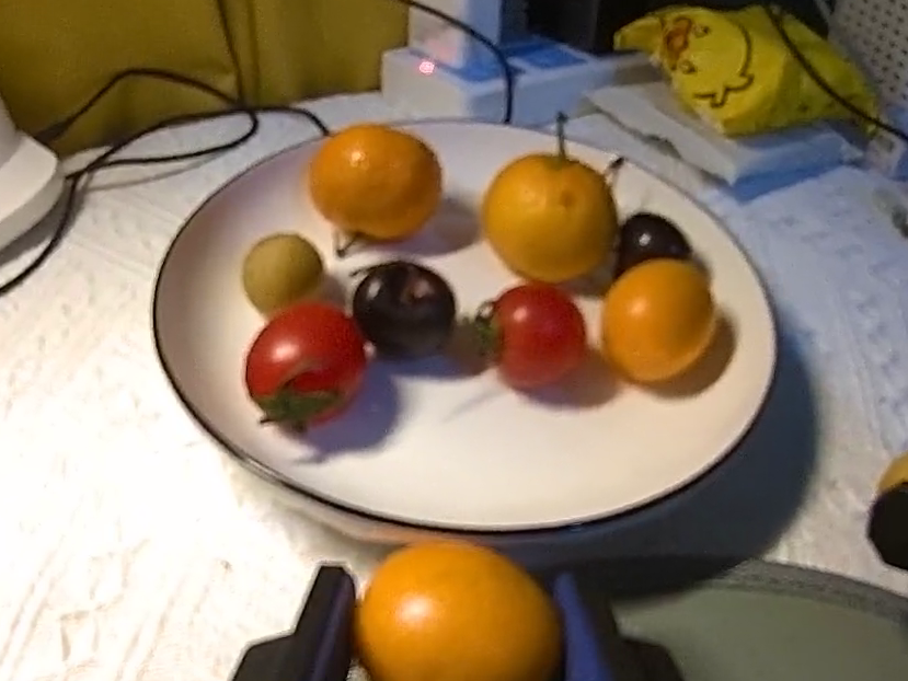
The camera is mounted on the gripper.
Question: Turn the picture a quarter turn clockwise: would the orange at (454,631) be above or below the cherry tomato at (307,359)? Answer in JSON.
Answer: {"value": "below"}

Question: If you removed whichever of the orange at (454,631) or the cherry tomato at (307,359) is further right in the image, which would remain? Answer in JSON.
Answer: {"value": "the cherry tomato"}

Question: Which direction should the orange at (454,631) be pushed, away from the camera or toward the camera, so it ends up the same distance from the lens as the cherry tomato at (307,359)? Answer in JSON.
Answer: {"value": "away from the camera"}

